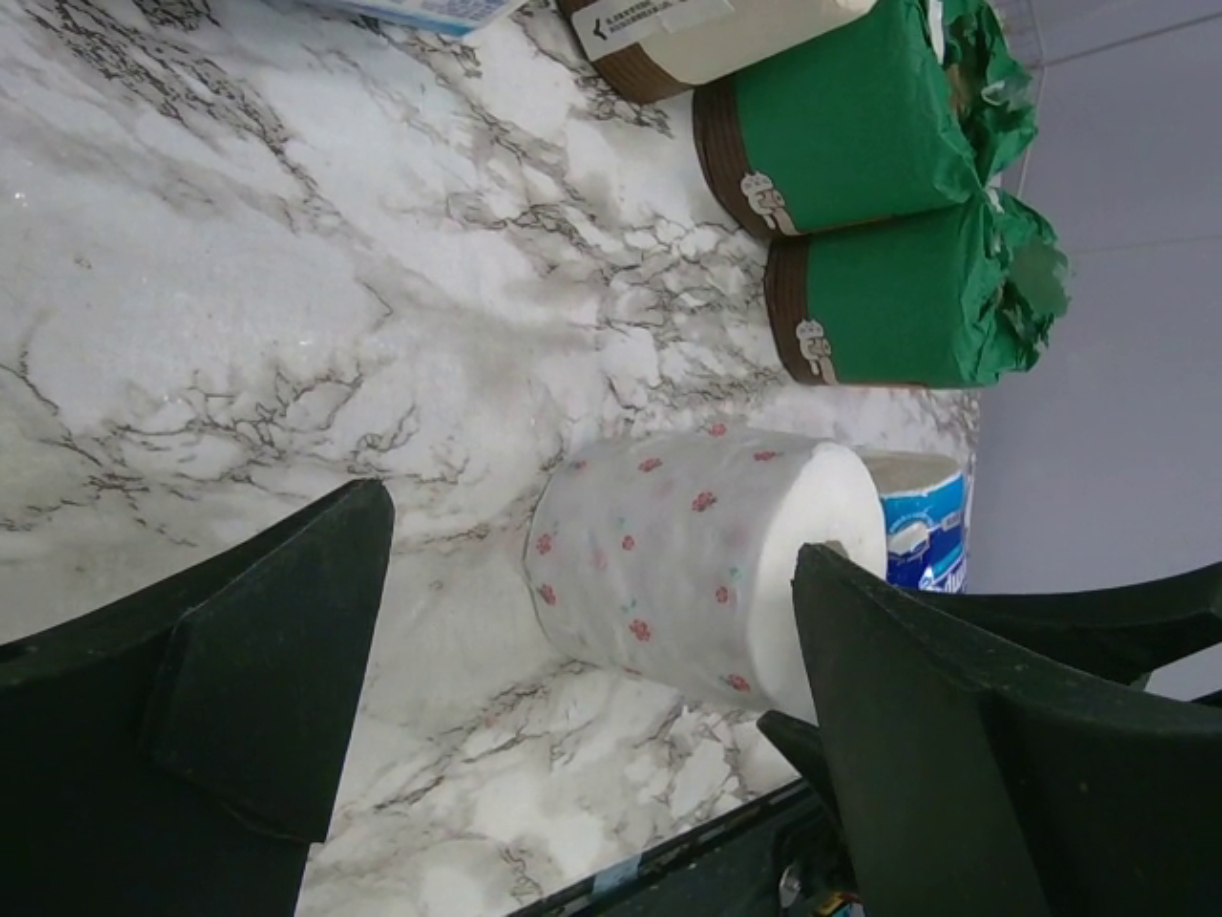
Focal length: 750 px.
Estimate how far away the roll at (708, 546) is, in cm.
29.5
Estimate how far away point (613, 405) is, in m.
0.36
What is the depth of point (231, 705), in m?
0.09
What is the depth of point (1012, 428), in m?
0.79
